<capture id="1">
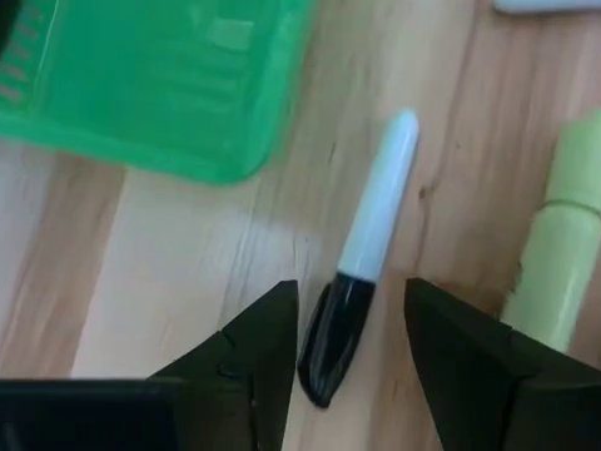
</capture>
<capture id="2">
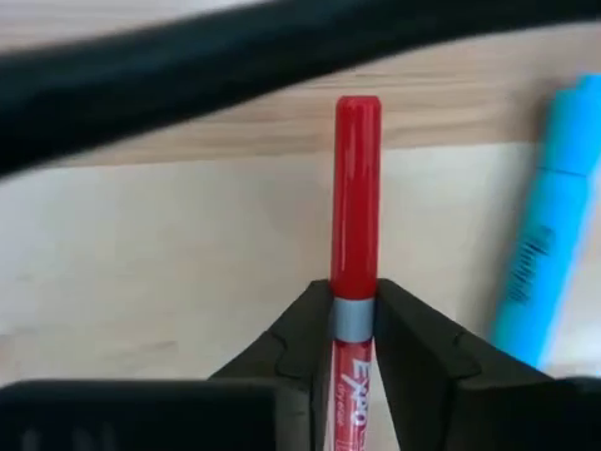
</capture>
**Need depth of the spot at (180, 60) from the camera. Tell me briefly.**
About 101mm from the camera.

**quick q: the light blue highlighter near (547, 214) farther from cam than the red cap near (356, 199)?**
Yep.

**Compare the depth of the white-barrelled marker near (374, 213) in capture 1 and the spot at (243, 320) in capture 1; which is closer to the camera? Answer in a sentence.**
I'd say the spot at (243, 320) in capture 1.

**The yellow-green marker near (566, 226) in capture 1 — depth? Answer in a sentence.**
I'd estimate 101mm.

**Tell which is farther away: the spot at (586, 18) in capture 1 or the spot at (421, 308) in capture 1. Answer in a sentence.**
The spot at (586, 18) in capture 1 is further away.

